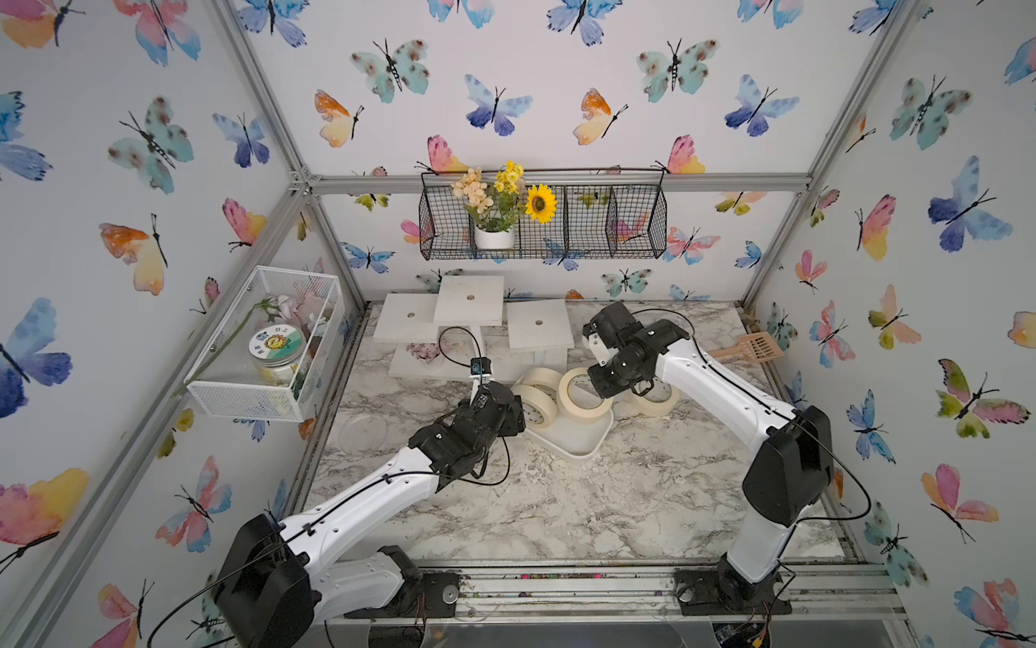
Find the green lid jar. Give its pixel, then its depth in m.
(275, 350), 0.656 m
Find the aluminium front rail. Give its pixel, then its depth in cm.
(846, 592), 76.6 cm
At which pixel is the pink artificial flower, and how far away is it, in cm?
(426, 351), 98.8 cm
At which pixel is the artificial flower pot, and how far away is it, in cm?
(495, 218), 94.4 cm
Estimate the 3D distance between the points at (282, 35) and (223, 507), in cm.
86.8
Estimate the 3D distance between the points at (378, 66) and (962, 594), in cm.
135.1
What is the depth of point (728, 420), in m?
0.528
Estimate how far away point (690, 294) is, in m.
1.258
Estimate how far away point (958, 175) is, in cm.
63.4
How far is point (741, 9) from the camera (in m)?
0.727
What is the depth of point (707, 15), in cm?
73.6
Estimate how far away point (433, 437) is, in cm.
57.7
